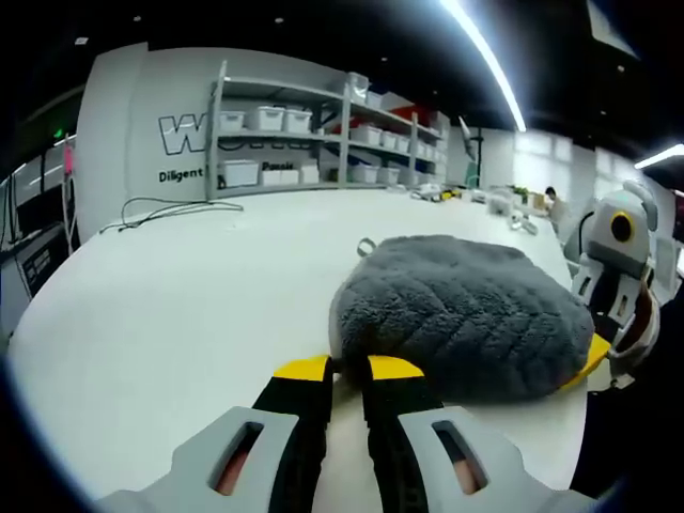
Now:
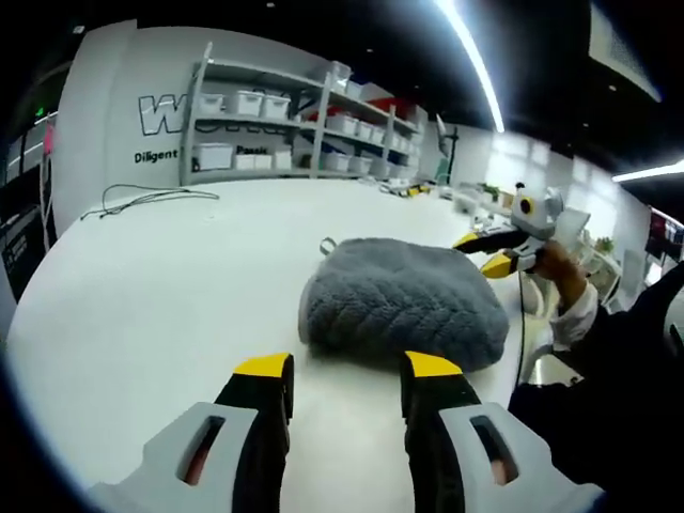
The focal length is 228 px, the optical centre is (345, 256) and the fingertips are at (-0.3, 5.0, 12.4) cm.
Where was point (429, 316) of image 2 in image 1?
[503, 326]
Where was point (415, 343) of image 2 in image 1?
[484, 363]
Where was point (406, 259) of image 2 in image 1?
[463, 254]
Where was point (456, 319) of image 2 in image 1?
[537, 326]
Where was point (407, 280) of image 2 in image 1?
[471, 277]
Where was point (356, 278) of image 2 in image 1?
[401, 278]
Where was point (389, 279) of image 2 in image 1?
[446, 277]
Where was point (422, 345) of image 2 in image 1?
[495, 365]
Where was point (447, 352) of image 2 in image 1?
[525, 371]
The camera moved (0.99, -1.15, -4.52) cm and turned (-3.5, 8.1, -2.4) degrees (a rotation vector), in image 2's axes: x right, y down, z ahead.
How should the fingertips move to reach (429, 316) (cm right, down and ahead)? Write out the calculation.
In image 1: (503, 326)
Lens distortion: too large to triangulate
Depth by eye ≈ 15.4 cm
Right of the camera ≈ 6.1 cm
Down from the camera ≈ 4.4 cm
From the fingertips = (right, down, depth) - fingertips = (6.1, 4.4, 15.4) - (-0.3, 5.0, 12.4) = (6.4, -0.6, 3.0) cm
Between the fingers? no
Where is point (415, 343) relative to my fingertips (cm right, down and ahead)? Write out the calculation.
In image 1: (484, 363)
Lens distortion: too large to triangulate
Depth by eye ≈ 15.5 cm
Right of the camera ≈ 5.2 cm
Down from the camera ≈ 6.5 cm
From the fingertips = (right, down, depth) - fingertips = (5.2, 6.5, 15.5) - (-0.3, 5.0, 12.4) = (5.5, 1.5, 3.1) cm
Between the fingers? no
